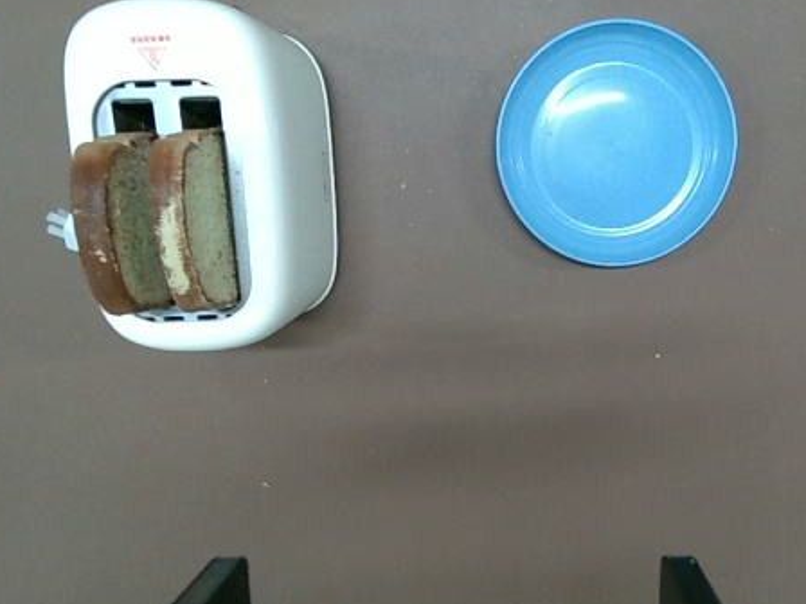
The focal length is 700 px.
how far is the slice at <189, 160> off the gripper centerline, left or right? 16.2 centimetres left
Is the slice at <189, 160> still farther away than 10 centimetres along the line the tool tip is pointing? yes
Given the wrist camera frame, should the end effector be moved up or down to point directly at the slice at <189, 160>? up
